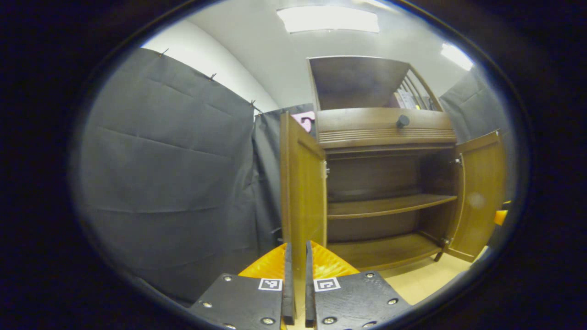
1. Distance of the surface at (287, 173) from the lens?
216 millimeters, roughly.
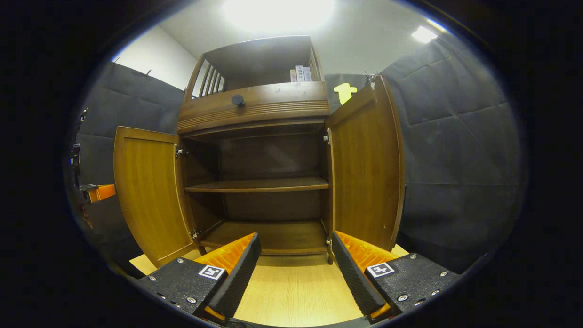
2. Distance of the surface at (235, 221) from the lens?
788 millimeters, roughly.
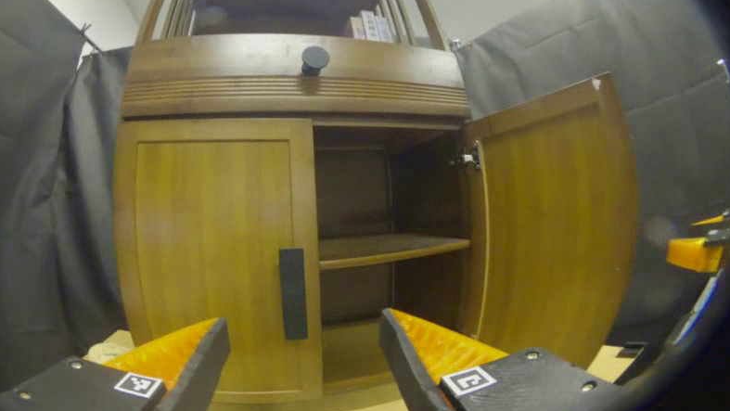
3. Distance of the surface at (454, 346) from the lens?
115 millimeters, roughly.
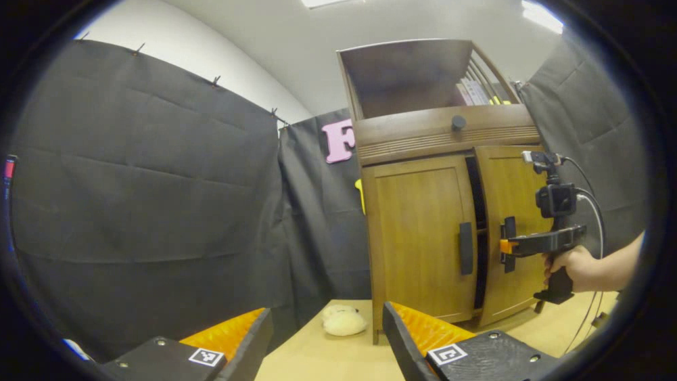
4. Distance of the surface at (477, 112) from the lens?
452 millimeters, roughly.
